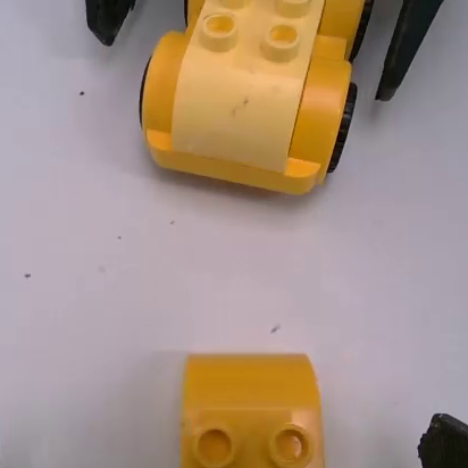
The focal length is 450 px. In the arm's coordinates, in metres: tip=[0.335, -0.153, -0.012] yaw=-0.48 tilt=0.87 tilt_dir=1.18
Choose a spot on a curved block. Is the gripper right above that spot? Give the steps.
Curved block: pixel (250, 392)
Going straight down, the gripper lands at: (206, 438)
Offset right in the picture ≈ 0.011 m
Offset up in the picture ≈ 0.010 m
Picture right, in the arm's axes = (cos(yaw), sin(yaw)) = (cos(-0.48), sin(-0.48)) = (0.887, -0.462)
Picture up, in the arm's axes = (-sin(yaw), cos(yaw)) = (0.462, 0.887)
Move = offset right * picture right + offset up * picture up = 0.011 * (0.887, -0.462) + 0.010 * (0.462, 0.887) = (0.014, 0.004) m
Goal = tip + move = (0.335, -0.153) + (0.014, 0.004) = (0.349, -0.149) m
Distance to move = sqrt(0.014^2 + 0.004^2) = 0.015 m
Lined up (within 0.02 m)? 0.015 < 0.02, so yes
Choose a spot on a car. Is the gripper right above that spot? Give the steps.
Car: pixel (245, 103)
Going straight down, the gripper lands at: (206, 438)
Offset right in the picture ≈ 0.013 m
Offset up in the picture ≈ 0.081 m
Picture right, in the arm's axes = (cos(yaw), sin(yaw)) = (cos(-0.48), sin(-0.48)) = (0.887, -0.462)
Picture up, in the arm's axes = (-sin(yaw), cos(yaw)) = (0.462, 0.887)
Move = offset right * picture right + offset up * picture up = 0.013 * (0.887, -0.462) + 0.081 * (0.462, 0.887) = (0.049, 0.066) m
Goal = tip + move = (0.335, -0.153) + (0.049, 0.066) = (0.384, -0.087) m
Distance to move = sqrt(0.049^2 + 0.066^2) = 0.082 m
Lined up (within 0.02 m)? 0.082 >= 0.02, so no
